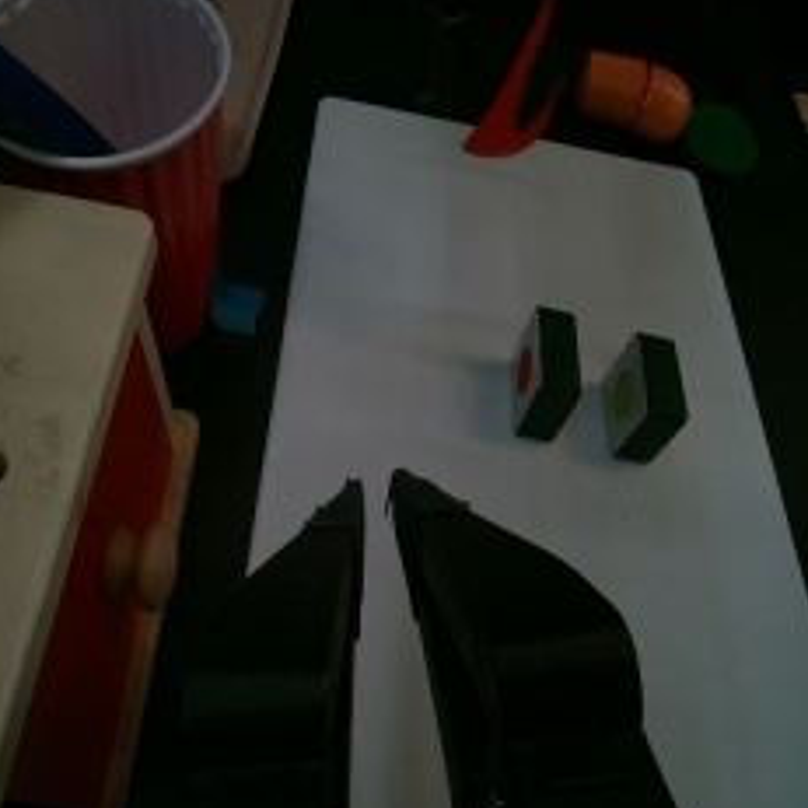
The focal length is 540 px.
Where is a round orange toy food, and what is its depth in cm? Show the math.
Position in the image: (638, 92)
Edges: (581, 78), (690, 114)
Apparent size = sqrt((690 - 581)^2 + (114 - 78)^2) = 115 px
Real size ≈ 7.5 cm
Distance = focal length * real size / apparent size = 540 * 7.5 / 115 = 35.2 cm
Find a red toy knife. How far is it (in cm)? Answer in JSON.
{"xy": [522, 89], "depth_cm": 38.2}
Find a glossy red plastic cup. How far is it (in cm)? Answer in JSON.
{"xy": [117, 103], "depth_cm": 25.4}
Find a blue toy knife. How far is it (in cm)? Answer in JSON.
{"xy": [12, 103], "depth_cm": 15.9}
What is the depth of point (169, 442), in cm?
23.5
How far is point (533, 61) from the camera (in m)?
0.395
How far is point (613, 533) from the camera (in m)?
0.256
